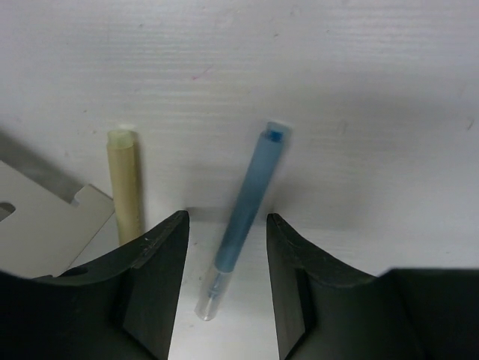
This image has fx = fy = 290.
viewer distance to the blue pen @ (270,145) - 5.1 inches
the blue pen @ (270,145) width - 0.4 inches
